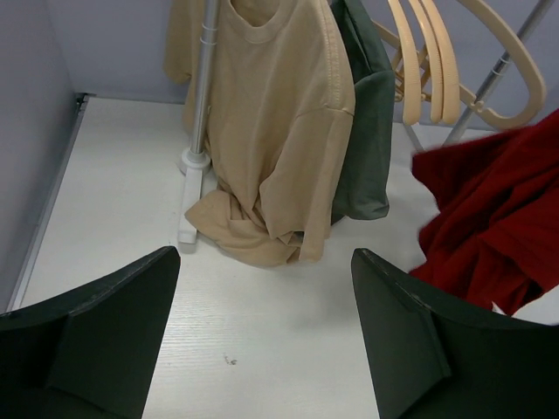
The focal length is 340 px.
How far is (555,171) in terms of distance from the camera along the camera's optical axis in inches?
12.91

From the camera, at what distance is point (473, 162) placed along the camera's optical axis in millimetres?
420

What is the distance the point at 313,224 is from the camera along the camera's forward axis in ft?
1.308

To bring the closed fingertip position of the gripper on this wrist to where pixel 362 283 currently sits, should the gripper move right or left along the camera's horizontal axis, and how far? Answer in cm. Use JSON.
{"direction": "right", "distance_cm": 3.8}

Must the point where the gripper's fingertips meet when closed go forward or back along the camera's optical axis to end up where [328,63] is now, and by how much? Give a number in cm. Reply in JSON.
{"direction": "forward", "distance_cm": 16.3}

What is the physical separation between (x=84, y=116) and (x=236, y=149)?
0.394 metres

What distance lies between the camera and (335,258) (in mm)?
597

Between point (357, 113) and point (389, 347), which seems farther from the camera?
point (357, 113)

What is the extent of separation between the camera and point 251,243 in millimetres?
550

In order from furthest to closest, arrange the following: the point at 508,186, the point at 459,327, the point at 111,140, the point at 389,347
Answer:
the point at 111,140 > the point at 508,186 > the point at 389,347 > the point at 459,327

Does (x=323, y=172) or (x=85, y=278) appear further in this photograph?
(x=85, y=278)

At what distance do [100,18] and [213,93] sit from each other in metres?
0.313

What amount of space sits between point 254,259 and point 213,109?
252mm

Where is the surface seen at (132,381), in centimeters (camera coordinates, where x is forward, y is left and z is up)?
(10.3, 4.4, -5.1)

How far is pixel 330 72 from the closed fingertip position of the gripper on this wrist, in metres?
0.229

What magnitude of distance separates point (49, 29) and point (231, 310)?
60.2 centimetres

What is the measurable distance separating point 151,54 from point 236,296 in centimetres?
52.7

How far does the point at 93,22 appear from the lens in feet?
2.096

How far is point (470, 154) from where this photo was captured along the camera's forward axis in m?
0.418

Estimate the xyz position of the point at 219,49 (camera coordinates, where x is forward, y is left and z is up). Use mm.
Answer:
(471, 78, 230)

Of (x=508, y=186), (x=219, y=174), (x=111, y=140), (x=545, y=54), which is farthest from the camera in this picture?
(x=545, y=54)

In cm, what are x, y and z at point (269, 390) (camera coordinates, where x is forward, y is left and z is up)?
(45.4, 0.9, -23.5)

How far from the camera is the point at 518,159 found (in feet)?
1.146

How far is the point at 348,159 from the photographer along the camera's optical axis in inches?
15.29

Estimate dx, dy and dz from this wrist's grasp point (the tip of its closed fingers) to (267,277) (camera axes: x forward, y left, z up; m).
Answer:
(0.404, 0.008, -0.084)

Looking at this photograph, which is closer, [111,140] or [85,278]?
[85,278]

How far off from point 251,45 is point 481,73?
0.701 meters
